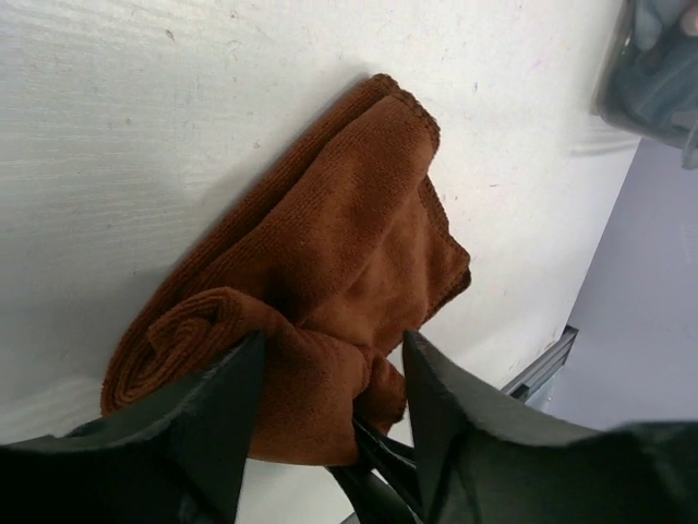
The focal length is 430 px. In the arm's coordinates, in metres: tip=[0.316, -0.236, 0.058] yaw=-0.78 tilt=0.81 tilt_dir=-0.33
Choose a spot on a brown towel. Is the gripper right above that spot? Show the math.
Brown towel: at (335, 259)
Going straight down, the gripper lands at: (285, 302)
Gap right in the picture: about 0.022 m
Gap up in the picture: about 0.013 m
Picture right, in the arm's axes = (cos(yaw), sin(yaw)) = (cos(-0.78), sin(-0.78)) = (0.711, -0.703)
Picture up, in the arm's axes = (-sin(yaw), cos(yaw)) = (0.703, 0.711)
Move = gap right * picture right + gap up * picture up = 0.022 * (0.711, -0.703) + 0.013 * (0.703, 0.711) = (0.025, -0.006) m
Target = tip + move = (0.316, -0.236) + (0.025, -0.006) = (0.341, -0.242) m
Distance to move = sqrt(0.025^2 + (-0.006)^2) = 0.026 m
Lined up (within 0.02 m)? 0.026 >= 0.02, so no
